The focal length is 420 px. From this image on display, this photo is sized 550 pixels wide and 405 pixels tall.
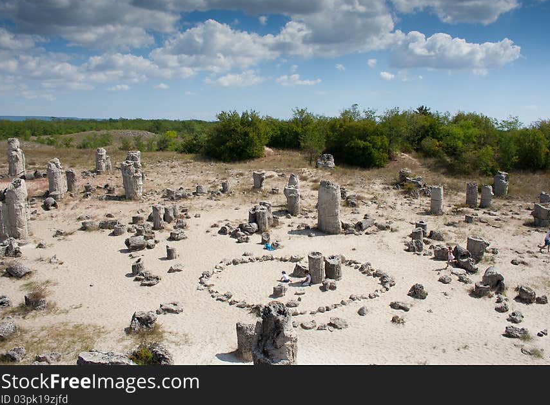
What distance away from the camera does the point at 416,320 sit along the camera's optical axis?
13301 mm

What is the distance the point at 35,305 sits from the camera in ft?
45.9

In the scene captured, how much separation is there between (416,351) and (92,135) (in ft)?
239

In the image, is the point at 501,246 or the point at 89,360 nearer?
the point at 89,360

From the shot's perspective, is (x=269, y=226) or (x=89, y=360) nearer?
(x=89, y=360)

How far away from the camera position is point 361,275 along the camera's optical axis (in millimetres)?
16876

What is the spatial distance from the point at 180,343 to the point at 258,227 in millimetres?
10842

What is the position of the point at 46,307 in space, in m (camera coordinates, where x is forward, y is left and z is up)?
(14.09, 7.57, -3.49)

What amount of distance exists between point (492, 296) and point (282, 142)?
3738 cm

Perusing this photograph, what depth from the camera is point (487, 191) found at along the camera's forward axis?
27.0m

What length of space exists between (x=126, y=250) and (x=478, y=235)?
1720 centimetres

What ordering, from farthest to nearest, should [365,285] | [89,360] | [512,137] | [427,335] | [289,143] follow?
[289,143]
[512,137]
[365,285]
[427,335]
[89,360]

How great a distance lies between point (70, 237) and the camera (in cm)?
2123

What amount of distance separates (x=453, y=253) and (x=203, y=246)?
11.2 meters

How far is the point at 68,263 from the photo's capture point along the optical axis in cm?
1797

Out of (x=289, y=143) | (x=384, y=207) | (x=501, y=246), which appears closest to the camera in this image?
(x=501, y=246)

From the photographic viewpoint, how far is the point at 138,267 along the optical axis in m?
16.7

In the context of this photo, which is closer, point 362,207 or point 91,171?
point 362,207

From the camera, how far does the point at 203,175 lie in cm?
3594

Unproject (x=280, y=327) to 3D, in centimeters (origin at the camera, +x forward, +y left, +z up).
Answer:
(1034, -13, -306)

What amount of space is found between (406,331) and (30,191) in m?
28.1

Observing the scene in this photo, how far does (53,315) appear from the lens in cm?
1368

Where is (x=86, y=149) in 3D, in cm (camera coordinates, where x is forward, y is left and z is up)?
(5001, 2214, 626)
